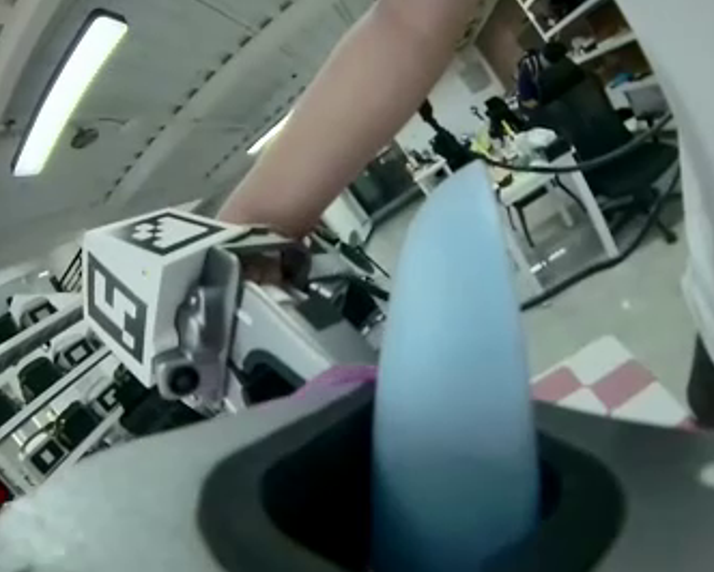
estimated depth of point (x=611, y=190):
1.41 meters
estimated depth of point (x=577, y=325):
1.53 meters
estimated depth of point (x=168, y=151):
3.24 meters
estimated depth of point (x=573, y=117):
1.55 meters
